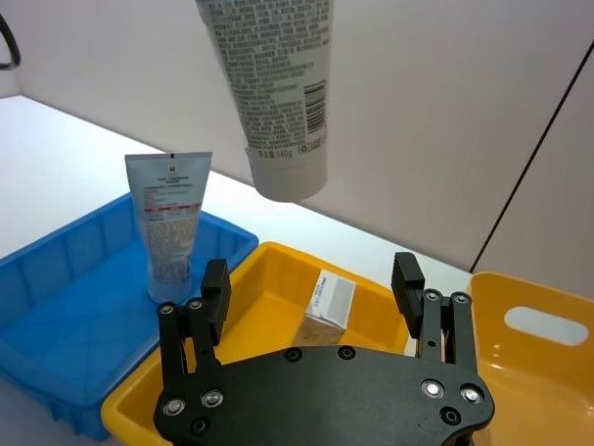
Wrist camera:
What distance is the point at (203,40) from the camera at?
(a) 17.2 cm
(b) 9.3 cm
(c) 31.8 cm
(d) 58.8 cm

d

Give me the range from the camera to the point at (136,411).
(a) 28.2 cm
(b) 14.5 cm
(c) 55.0 cm
(d) 7.4 cm

a

Tell me if the point at (214,310) is nearer to the camera than 7.9 cm.
(a) No
(b) Yes

a

I need to know if the point at (55,283) is closer than 20 cm to the camera.
(a) Yes
(b) No

b

Is it the point at (404,240) or the point at (583,200) that's farther from the camera?
(a) the point at (404,240)
(b) the point at (583,200)

a

how far away is the point at (556,45) from the camera in this shot
(a) 132.0 cm
(b) 72.0 cm
(c) 39.3 cm

c

If I drew a straight line from the point at (55,283) to the point at (214,310), how long would it be?
(a) 15.8 cm
(b) 142.3 cm
(c) 68.4 cm
(d) 32.9 cm

d

Measure the point at (556,45) to the point at (583,200), straight line.
(a) 8.8 cm
(b) 4.3 cm
(c) 18.0 cm

c

